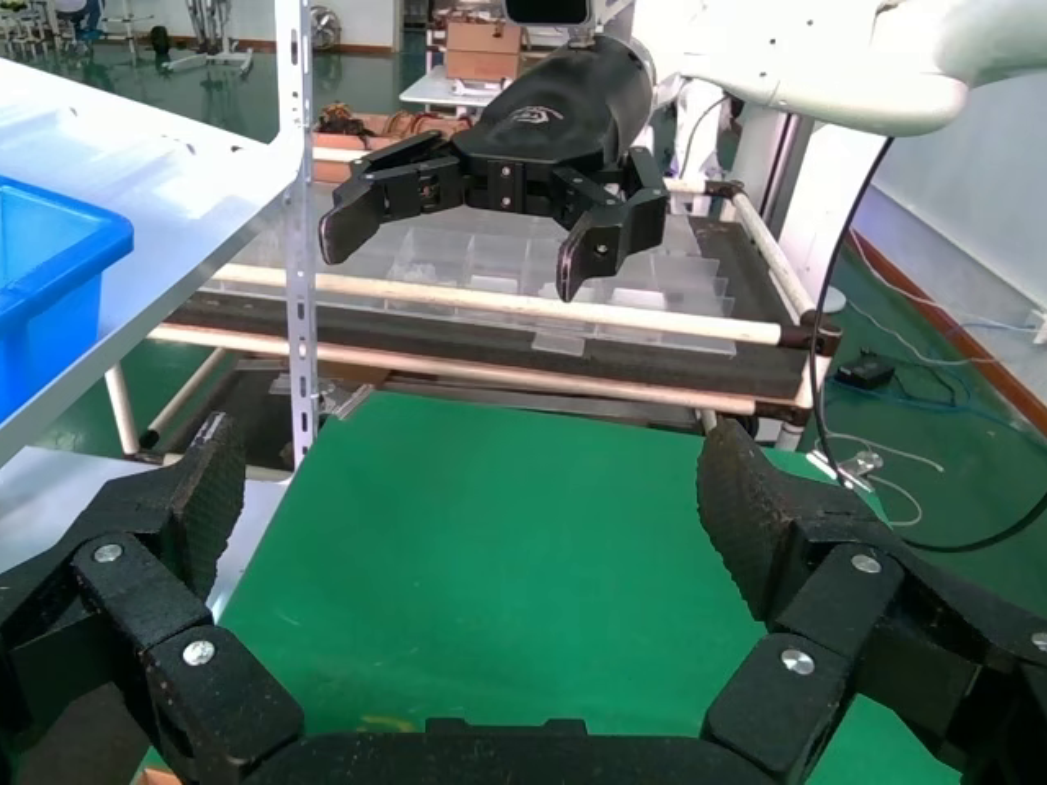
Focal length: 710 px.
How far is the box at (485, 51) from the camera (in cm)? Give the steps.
Physical span ≈ 27.2 cm
Edge pixels: (447, 49), (519, 53)
Apparent span = √((519 − 447)² + (53 − 49)²) = 72 px
Depth = focal length × physical span ÷ apparent span = 710 × 27.2 ÷ 72 = 268.2 cm
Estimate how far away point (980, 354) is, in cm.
209.9
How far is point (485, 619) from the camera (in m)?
0.539
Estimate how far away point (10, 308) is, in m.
0.265
